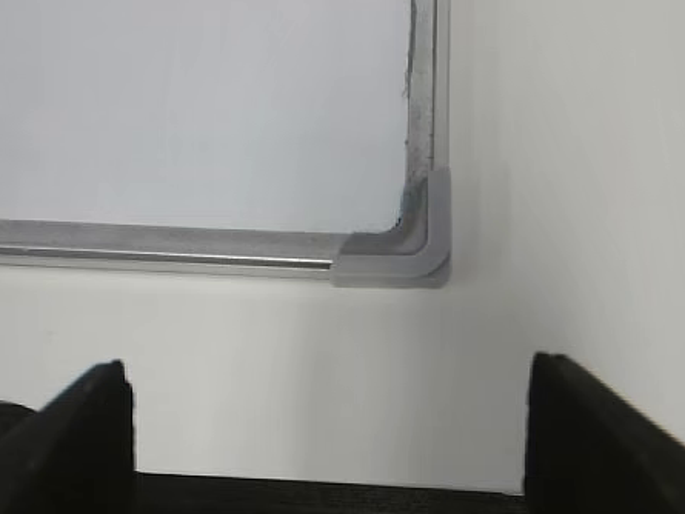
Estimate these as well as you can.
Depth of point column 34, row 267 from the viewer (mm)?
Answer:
301 mm
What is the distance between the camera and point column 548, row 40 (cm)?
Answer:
32 cm
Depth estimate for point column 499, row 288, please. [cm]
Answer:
29 cm
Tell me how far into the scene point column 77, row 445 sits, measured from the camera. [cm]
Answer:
10 cm
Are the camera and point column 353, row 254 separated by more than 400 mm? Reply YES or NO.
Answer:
NO
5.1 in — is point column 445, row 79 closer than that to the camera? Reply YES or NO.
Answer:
NO
